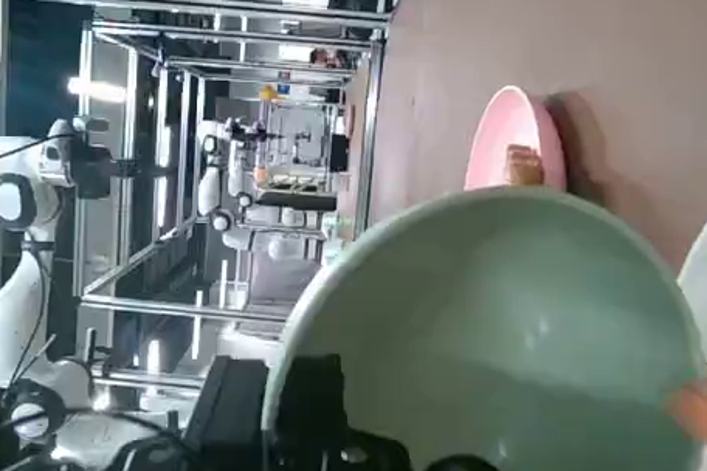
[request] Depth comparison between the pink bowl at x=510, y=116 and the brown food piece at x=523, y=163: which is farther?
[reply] the pink bowl
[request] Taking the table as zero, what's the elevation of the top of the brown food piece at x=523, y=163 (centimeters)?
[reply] 5.0 centimeters
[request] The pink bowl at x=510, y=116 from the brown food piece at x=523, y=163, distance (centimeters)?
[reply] 13.1 centimeters
